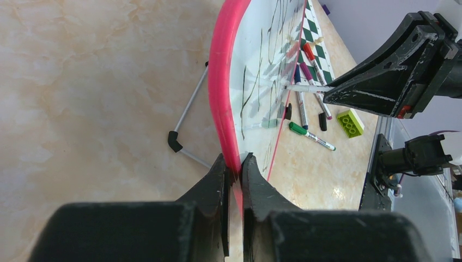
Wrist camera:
Question: Which is nearer the right edge of the frame, the green cap at column 296, row 128 or the metal stand leg at column 175, row 146?
Answer: the green cap

Question: If you traced a finger across the picture starting from its right side, would it hit the green cap at column 296, row 128 after the metal stand leg at column 175, row 146?
Answer: no

